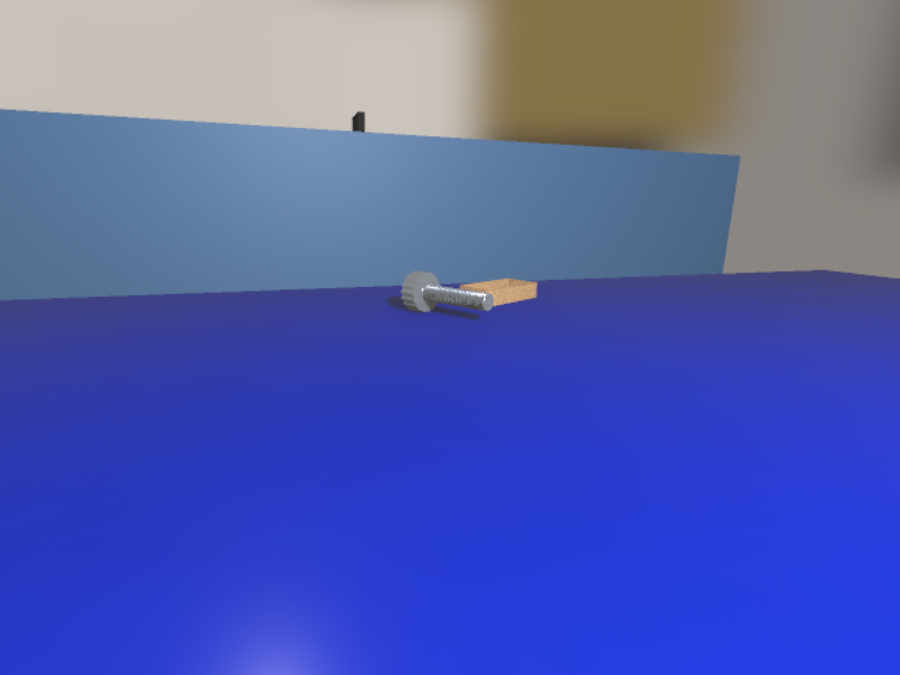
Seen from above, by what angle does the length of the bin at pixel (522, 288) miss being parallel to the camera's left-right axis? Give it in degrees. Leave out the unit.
46
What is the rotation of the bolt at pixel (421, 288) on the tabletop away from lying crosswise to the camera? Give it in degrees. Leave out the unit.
40
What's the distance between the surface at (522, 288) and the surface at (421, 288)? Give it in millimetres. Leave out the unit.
164
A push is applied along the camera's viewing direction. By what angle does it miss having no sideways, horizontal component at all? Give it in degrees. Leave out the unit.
75
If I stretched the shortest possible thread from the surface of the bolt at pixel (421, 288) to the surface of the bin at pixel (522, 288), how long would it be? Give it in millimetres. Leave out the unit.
58
